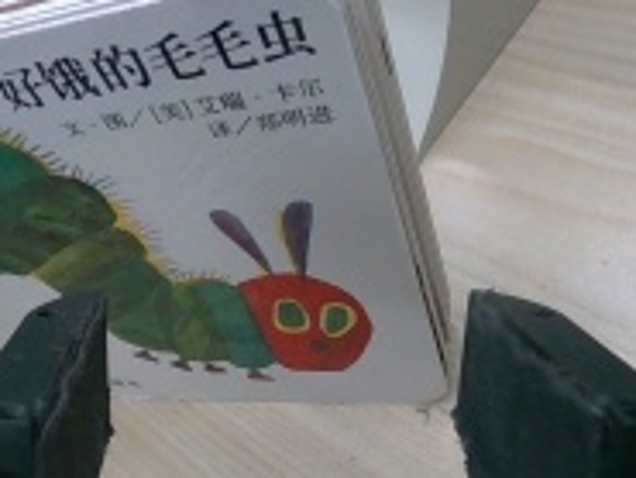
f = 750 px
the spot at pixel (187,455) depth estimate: 20.2 centimeters
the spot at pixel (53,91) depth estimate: 10.6 centimeters
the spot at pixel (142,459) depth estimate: 20.5 centimeters
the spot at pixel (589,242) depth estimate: 20.7 centimeters
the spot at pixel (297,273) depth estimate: 14.6 centimeters
